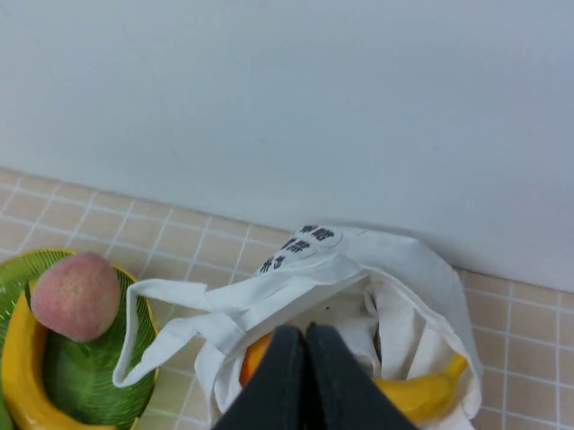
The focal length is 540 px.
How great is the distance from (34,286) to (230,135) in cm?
23.0

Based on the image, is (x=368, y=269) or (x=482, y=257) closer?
(x=368, y=269)

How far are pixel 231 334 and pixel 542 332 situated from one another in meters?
0.32

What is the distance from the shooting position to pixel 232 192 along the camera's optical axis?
0.56 metres

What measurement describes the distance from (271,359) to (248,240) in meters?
0.50

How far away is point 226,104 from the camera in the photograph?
43.4cm

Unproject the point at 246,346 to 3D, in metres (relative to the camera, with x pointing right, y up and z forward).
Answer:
(-0.033, -0.106, 0.434)

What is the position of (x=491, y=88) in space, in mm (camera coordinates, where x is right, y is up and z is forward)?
(128, 80, 344)

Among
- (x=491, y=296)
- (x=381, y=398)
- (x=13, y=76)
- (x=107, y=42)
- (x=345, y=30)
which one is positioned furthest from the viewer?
(x=491, y=296)

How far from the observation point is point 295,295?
427mm

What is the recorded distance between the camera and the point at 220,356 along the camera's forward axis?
43.2 centimetres

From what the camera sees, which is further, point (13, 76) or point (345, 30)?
point (13, 76)

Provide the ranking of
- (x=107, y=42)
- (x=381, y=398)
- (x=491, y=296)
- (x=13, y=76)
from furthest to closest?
(x=491, y=296)
(x=13, y=76)
(x=107, y=42)
(x=381, y=398)

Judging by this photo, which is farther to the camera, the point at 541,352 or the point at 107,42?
the point at 541,352

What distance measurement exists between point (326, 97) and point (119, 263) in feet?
1.04

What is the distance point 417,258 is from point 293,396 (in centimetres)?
42.3

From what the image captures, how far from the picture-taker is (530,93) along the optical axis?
0.34 m

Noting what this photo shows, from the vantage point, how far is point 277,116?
16.91 inches

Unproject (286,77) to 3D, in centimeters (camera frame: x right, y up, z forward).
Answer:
(-0.1, 9.8, 38.7)

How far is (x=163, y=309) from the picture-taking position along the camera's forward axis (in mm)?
551

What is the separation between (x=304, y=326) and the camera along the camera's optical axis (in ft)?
1.56

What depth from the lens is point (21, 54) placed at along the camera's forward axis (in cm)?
45.4

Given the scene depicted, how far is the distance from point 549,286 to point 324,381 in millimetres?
530
